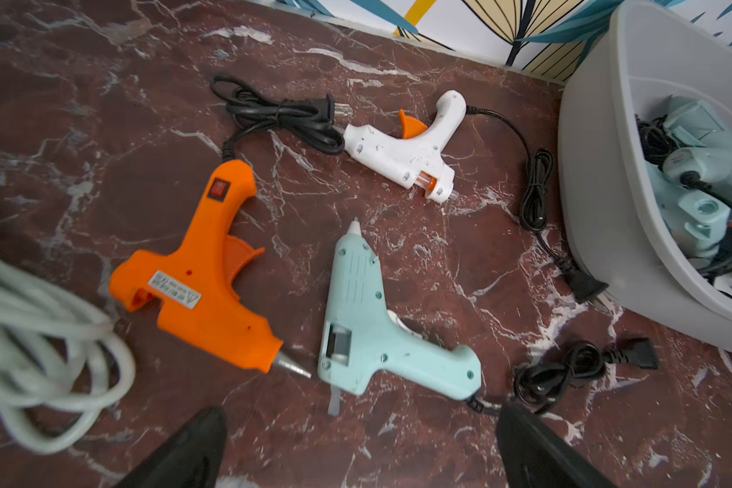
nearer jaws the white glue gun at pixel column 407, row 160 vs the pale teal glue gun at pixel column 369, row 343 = The pale teal glue gun.
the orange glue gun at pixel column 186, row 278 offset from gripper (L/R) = 10.5 centimetres to the left.
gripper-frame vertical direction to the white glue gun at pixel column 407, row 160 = Up.
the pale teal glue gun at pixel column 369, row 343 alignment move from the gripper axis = 0.5 centimetres to the right / 5.0 centimetres down.
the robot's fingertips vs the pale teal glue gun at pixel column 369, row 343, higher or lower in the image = Lower.
